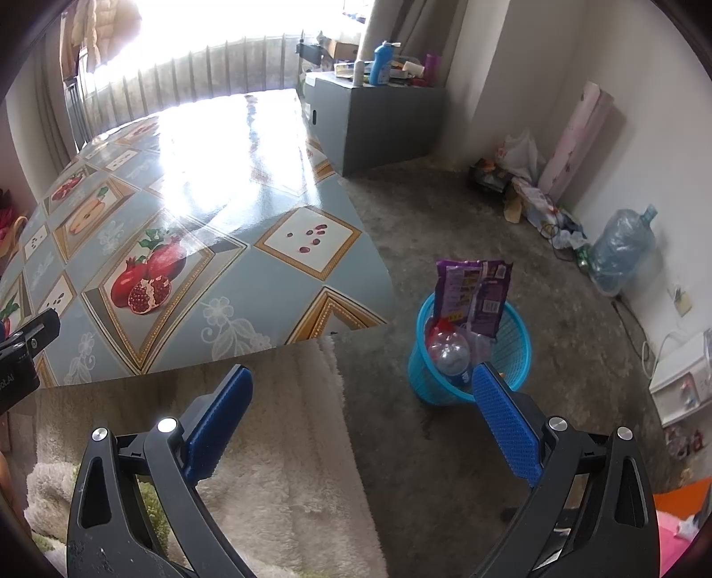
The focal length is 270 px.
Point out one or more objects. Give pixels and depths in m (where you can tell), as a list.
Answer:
- purple snack bag (476, 289): 0.536 m
- large water jug (623, 249)
- crushed clear plastic bottle (450, 351)
- blue mesh trash basket (519, 343)
- grey cabinet (378, 116): 0.936 m
- fluffy cream fabric (276, 445): 0.188 m

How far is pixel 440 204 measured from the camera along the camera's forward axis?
1075 mm

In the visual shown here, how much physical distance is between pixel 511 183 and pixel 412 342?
3.115ft

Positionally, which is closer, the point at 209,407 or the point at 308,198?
the point at 209,407

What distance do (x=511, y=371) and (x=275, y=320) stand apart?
52.3 centimetres

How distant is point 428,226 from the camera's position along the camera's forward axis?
981mm

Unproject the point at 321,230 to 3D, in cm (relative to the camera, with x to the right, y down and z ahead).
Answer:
(-3.7, -5.3, 22.7)

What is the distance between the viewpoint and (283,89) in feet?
5.728

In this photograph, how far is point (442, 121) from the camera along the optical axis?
1.196 metres

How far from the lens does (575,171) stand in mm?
1008

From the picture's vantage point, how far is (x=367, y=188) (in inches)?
42.01

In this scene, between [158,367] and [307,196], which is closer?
[158,367]

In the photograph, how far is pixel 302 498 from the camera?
0.562 ft

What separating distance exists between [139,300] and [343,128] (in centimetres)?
100.4

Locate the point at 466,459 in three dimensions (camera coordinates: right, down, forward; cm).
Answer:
(25.0, 41.1, 54.9)

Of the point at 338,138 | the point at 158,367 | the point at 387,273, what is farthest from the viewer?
the point at 338,138

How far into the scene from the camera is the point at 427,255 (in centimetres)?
89.4

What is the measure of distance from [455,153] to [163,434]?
1.477m
